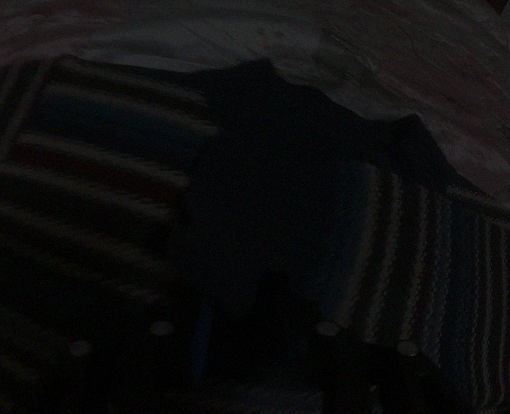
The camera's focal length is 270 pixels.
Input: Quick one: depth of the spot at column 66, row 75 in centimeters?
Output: 13.2cm
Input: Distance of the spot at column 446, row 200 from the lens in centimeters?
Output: 16.3cm
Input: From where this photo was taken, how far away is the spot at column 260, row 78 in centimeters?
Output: 16.7cm
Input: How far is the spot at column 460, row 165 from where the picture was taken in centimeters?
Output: 19.1cm
